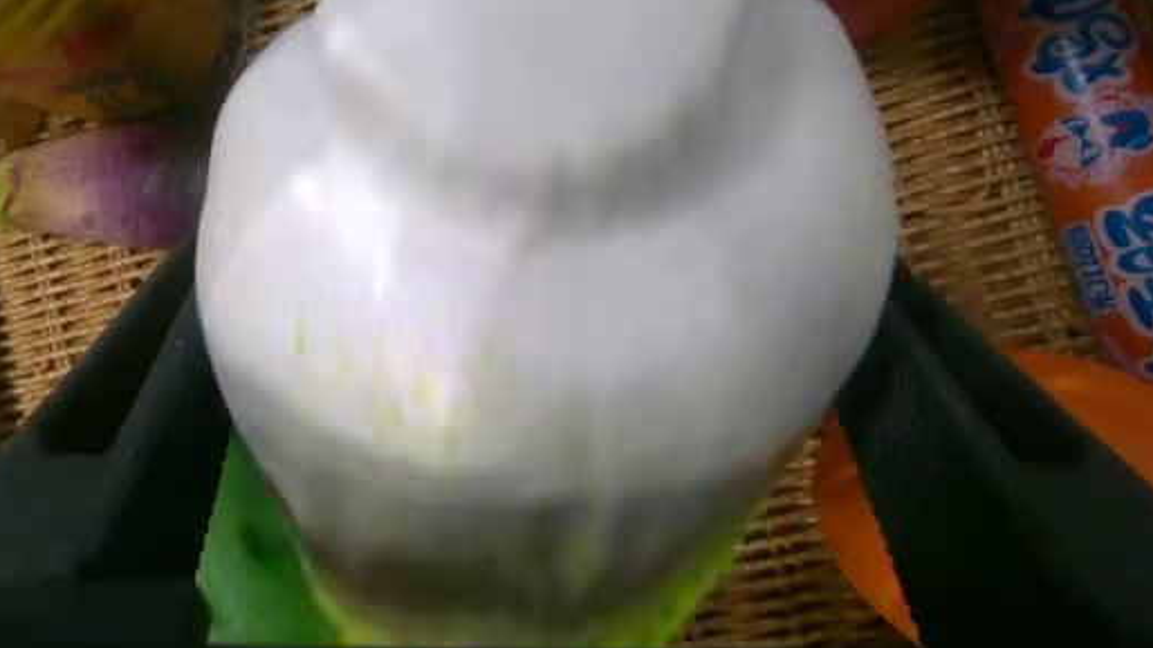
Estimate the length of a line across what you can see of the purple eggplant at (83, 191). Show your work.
Real size ≈ 3.2 cm
Endpoints: (80, 238), (87, 131)
Apparent size = sqrt((87 - 80)^2 + (238 - 131)^2) = 107 px
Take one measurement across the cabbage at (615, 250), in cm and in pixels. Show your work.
Real size ≈ 7.9 cm
Endpoints: (198, 250), (896, 250)
Apparent size = 896 - 198 = 698 px
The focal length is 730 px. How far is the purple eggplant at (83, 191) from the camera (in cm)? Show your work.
Depth = focal length * real size / apparent size = 730 * 3.2 / 107 = 21.8 cm
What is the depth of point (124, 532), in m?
0.073
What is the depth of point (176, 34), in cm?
19.5
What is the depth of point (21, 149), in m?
0.229
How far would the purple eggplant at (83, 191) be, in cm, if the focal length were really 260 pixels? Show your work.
Depth = focal length * real size / apparent size = 260 * 3.2 / 107 = 7.8 cm
